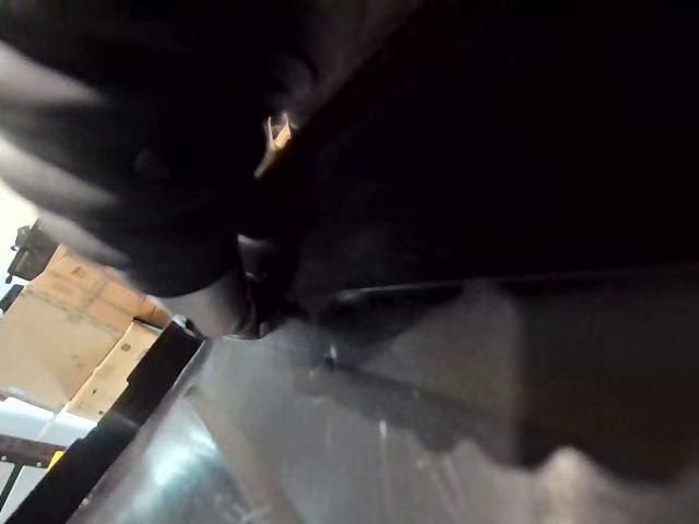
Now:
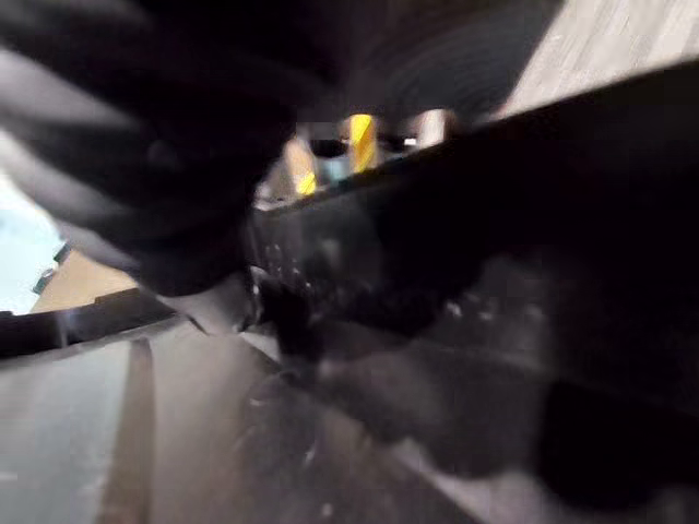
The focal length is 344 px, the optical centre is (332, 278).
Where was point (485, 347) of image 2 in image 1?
on the gripper
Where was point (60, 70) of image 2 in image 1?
on the gripper
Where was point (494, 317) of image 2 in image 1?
on the gripper
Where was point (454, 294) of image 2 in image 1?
on the gripper
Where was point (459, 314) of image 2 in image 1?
on the gripper
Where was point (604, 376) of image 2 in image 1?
on the gripper
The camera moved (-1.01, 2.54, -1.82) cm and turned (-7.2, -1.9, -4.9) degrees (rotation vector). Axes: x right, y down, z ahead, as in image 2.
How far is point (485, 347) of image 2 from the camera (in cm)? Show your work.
In image 1: it moves with the camera, so can't triangulate
Depth by eye ~ 6.9 cm
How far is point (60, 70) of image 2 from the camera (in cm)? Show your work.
In image 1: it moves with the camera, so can't triangulate
Depth by eye ~ 4.0 cm
